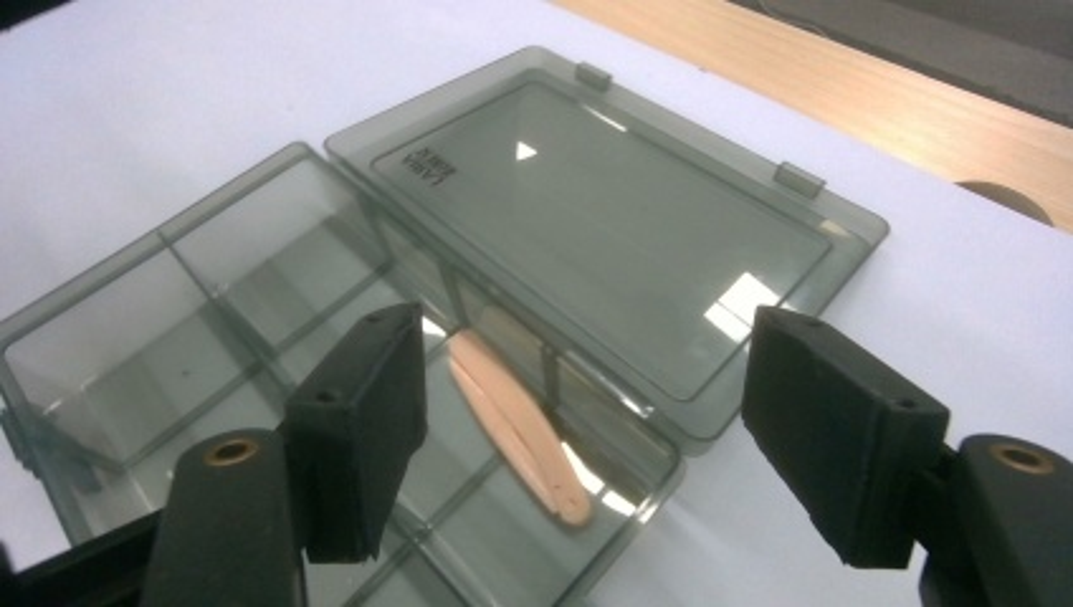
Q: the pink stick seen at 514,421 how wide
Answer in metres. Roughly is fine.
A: Approximately 0.02 m
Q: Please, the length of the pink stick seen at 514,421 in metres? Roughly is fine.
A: Approximately 0.08 m
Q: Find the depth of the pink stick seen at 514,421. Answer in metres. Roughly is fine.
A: Approximately 0.19 m
